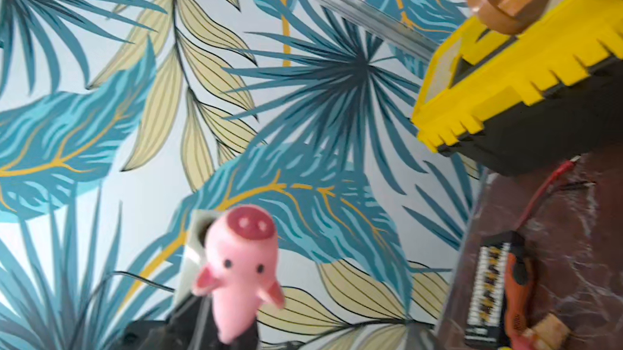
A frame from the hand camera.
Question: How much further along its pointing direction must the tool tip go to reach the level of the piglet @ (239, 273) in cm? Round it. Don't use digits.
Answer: four centimetres

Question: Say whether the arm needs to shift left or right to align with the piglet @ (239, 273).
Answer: left

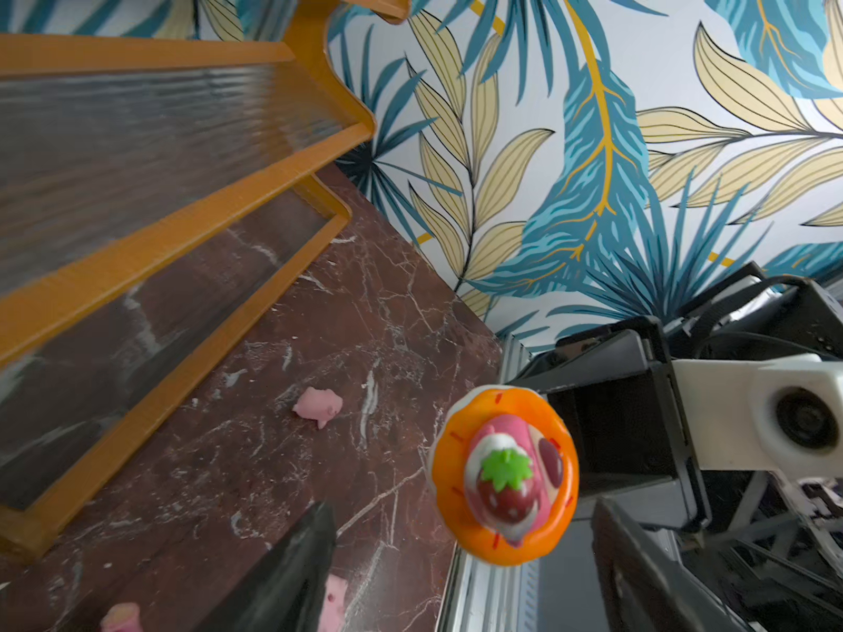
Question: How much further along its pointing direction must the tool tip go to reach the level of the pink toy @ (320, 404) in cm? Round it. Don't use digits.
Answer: twenty-three centimetres

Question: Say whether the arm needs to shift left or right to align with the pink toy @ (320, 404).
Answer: left

